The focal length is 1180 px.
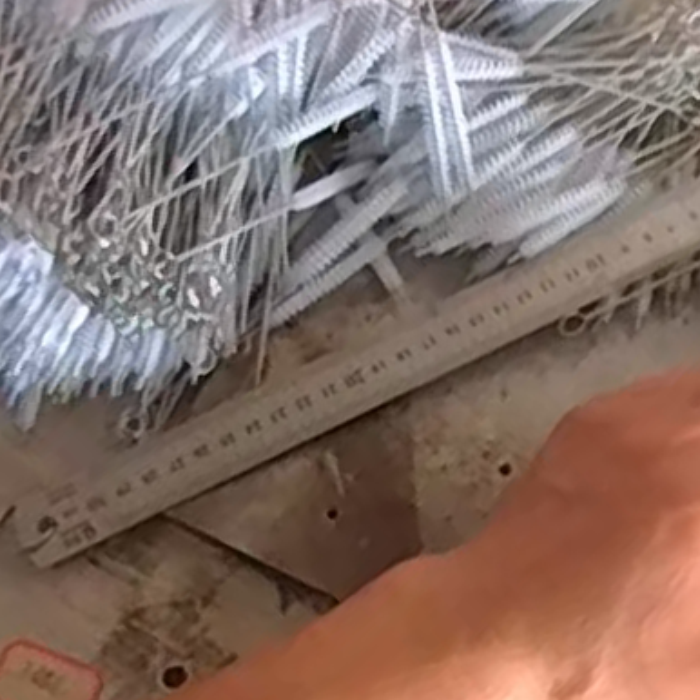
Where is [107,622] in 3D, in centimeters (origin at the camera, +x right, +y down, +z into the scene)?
(-8.4, 9.5, 41.8)

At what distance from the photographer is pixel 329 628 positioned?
1.220 feet

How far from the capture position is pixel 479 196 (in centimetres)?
44.1

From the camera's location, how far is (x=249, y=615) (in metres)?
0.42

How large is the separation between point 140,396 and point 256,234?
2.88 inches

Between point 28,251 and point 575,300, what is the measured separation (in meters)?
0.19

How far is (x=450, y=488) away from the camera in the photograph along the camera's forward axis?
420mm

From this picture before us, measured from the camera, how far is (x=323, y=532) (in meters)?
0.42

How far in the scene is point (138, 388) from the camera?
43.8cm

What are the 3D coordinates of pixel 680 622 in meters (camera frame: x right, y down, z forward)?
(0.094, 0.077, 0.326)

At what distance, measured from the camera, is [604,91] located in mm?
454

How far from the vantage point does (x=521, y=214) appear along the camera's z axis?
44.2 cm

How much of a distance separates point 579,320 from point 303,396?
0.10 metres

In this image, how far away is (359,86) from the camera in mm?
441

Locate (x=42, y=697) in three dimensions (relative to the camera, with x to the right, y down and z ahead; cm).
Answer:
(-10.4, 11.8, 40.9)

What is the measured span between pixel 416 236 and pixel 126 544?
6.08 inches
